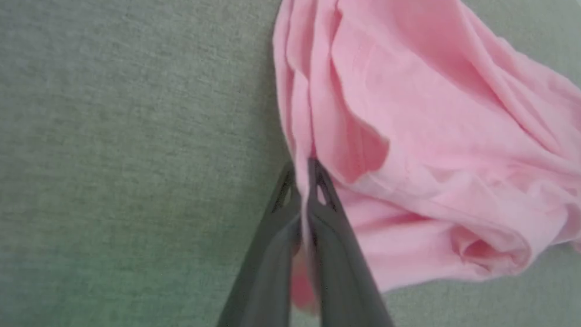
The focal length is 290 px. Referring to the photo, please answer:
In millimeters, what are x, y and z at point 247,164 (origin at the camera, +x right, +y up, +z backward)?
(-16, 0, -111)

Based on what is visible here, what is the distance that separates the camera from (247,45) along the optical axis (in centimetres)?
11.1

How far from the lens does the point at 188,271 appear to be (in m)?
0.102

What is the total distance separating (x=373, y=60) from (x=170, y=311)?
5.50 inches

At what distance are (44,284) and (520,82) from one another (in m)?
0.283

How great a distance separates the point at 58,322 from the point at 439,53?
0.689 ft

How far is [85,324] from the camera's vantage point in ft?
0.291

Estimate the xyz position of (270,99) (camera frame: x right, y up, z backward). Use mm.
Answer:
(-8, 26, -117)

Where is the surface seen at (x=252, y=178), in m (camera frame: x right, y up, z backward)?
(-0.015, -0.006, -0.112)

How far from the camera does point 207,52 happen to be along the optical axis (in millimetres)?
103

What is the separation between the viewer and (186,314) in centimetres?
10.2

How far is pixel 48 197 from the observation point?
8.3 cm

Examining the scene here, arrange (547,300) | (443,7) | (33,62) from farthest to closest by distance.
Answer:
1. (547,300)
2. (443,7)
3. (33,62)

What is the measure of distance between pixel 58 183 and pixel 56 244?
18 mm

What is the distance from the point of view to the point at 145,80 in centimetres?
9.4

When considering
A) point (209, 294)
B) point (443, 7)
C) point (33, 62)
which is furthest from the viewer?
point (443, 7)

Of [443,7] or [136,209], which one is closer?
[136,209]

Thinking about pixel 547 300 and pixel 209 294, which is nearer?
pixel 209 294

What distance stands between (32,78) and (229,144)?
6.0 cm

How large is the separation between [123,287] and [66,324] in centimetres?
1.8

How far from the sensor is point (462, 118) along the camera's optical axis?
6.78 inches

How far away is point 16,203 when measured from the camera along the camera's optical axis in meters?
0.080
